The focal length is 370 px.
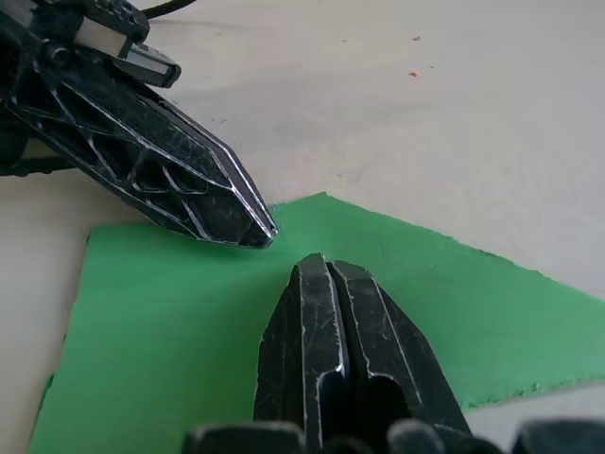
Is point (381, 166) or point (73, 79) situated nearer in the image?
point (73, 79)

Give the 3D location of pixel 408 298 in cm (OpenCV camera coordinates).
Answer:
(2.8, 1.9, 9.6)

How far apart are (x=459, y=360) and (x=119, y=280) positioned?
90 millimetres

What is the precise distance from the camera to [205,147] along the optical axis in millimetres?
102

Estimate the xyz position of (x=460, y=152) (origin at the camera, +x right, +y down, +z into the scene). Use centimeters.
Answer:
(6.1, -2.8, 14.3)

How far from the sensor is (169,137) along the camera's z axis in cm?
10.1

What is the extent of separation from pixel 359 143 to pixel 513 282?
0.078m

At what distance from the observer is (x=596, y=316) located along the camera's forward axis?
9.1 centimetres

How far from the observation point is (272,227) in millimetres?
112

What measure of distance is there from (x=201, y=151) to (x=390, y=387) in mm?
76

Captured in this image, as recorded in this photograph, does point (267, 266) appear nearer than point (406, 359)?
No

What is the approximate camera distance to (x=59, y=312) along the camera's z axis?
0.110m

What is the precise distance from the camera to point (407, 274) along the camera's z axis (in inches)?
3.98

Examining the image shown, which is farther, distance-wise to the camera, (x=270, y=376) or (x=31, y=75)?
(x=31, y=75)

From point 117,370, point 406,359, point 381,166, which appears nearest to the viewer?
point 406,359

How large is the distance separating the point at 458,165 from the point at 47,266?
5.79 inches

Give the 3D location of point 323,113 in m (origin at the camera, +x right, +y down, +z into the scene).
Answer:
(0.009, -0.049, 0.164)

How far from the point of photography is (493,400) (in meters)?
0.079

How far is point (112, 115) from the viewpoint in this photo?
9.8 centimetres

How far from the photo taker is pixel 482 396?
0.080m

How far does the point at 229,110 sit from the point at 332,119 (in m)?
0.048

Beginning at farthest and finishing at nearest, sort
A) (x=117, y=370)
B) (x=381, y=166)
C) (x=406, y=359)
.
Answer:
1. (x=381, y=166)
2. (x=117, y=370)
3. (x=406, y=359)

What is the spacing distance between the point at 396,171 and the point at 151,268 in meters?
0.091
